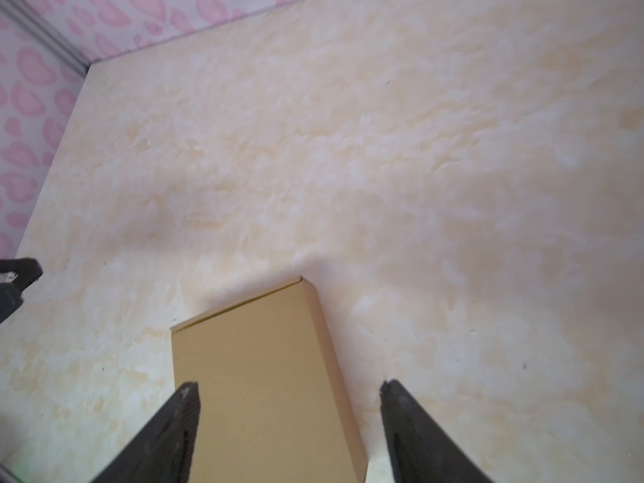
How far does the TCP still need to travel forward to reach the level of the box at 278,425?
Around 72mm.
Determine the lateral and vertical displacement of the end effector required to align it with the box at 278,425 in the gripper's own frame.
Left by 6mm, down by 134mm.
